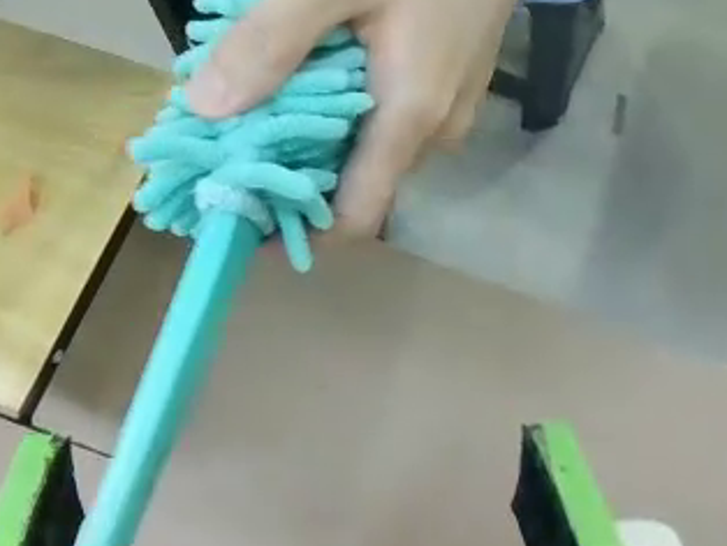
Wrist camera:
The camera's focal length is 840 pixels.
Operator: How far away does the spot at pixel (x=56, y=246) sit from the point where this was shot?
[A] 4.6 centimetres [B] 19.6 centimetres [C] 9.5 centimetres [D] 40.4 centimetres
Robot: [D] 40.4 centimetres
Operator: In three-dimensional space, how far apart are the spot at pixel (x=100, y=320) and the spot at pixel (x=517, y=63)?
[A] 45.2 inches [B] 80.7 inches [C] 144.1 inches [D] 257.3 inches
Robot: [A] 45.2 inches
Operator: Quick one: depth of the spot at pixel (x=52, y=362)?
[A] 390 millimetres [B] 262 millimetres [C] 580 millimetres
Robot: [A] 390 millimetres
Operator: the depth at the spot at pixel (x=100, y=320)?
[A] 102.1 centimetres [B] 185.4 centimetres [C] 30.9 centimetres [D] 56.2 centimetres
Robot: [D] 56.2 centimetres
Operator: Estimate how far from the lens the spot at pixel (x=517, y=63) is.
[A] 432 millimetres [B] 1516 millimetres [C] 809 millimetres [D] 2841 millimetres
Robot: [B] 1516 millimetres
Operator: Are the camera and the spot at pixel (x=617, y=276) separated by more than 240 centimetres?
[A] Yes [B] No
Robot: [B] No
